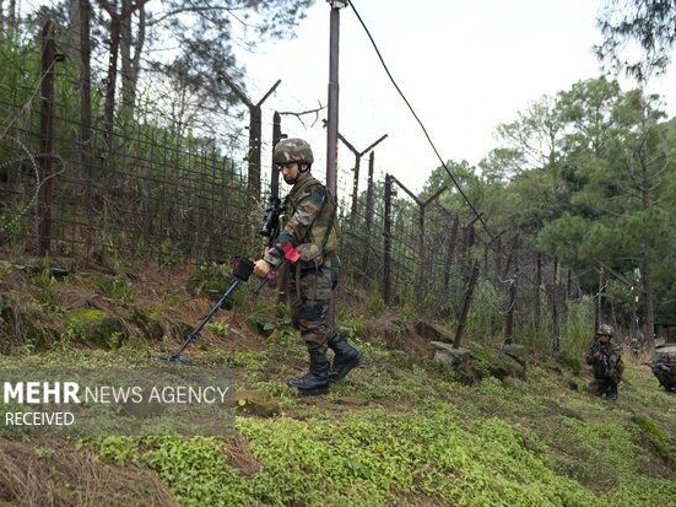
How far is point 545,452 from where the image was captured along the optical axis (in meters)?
4.21

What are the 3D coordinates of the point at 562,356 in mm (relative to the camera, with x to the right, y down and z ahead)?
(3629, 1666, 10532)

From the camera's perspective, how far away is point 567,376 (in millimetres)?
9503

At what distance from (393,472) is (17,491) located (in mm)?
1588

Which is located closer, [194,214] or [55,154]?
[55,154]

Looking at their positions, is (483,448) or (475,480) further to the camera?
(483,448)

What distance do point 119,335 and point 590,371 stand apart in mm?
8681

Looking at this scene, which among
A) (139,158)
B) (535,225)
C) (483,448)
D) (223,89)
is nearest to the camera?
(483,448)

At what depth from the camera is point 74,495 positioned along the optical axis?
210 cm

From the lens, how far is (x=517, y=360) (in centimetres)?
824

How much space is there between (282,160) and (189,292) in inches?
94.5

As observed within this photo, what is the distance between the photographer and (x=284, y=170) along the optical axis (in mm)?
4374

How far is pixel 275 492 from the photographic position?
8.14 feet

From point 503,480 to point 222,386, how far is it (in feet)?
5.18

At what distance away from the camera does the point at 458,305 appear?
31.6ft

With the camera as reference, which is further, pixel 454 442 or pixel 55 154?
pixel 55 154

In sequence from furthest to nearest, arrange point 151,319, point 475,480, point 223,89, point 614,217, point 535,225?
point 535,225, point 614,217, point 223,89, point 151,319, point 475,480

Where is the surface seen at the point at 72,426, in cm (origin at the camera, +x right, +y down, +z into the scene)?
(-101, 66, 250)

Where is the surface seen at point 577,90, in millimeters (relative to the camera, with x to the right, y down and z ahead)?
(11911, -8124, 32431)

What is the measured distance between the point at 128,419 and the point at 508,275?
959cm

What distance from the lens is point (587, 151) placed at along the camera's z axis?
98.9 feet

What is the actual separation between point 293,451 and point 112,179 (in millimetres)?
4297

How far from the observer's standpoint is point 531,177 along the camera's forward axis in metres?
35.6
